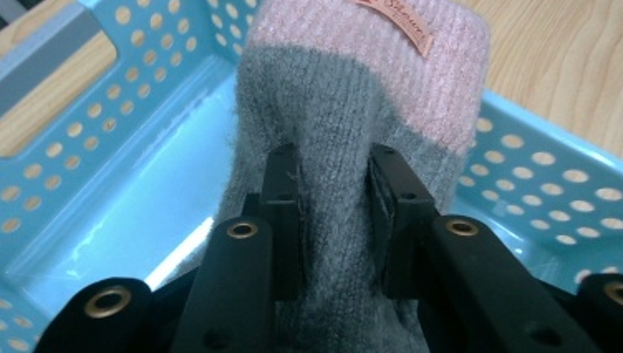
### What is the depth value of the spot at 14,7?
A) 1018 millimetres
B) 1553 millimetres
A

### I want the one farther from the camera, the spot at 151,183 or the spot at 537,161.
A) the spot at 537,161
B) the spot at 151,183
B

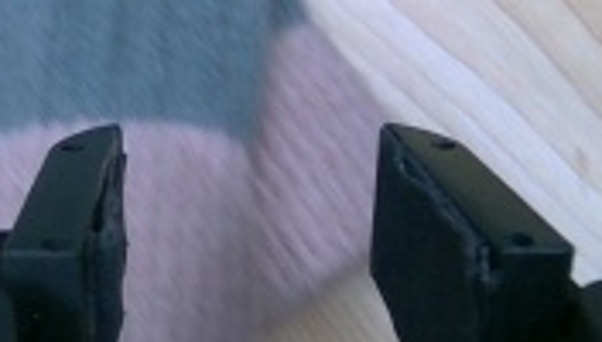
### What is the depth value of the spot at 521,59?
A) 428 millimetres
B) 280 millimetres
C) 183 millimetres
C

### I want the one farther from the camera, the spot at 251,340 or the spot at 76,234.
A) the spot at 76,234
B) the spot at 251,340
B

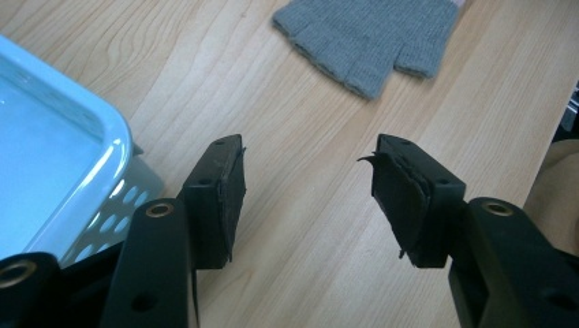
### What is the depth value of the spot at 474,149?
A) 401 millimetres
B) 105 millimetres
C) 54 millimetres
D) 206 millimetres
D

